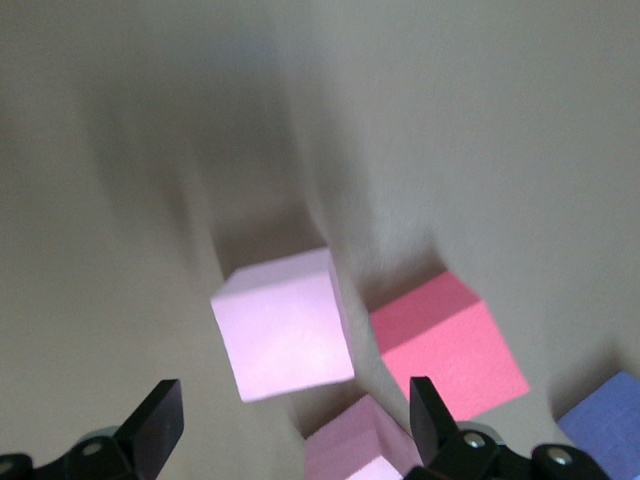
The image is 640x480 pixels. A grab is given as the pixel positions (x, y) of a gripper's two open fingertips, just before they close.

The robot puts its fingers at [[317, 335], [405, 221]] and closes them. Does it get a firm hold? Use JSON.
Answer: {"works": false, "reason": "misses"}

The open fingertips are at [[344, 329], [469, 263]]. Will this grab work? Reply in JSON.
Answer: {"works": false, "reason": "blocked"}

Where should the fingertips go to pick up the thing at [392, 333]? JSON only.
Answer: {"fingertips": [[378, 377], [501, 313]]}

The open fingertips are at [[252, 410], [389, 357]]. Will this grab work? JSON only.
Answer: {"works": false, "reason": "slips"}

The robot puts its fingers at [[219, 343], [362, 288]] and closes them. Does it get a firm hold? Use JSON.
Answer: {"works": true}

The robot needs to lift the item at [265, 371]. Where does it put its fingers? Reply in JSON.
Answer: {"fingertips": [[216, 283], [359, 347]]}

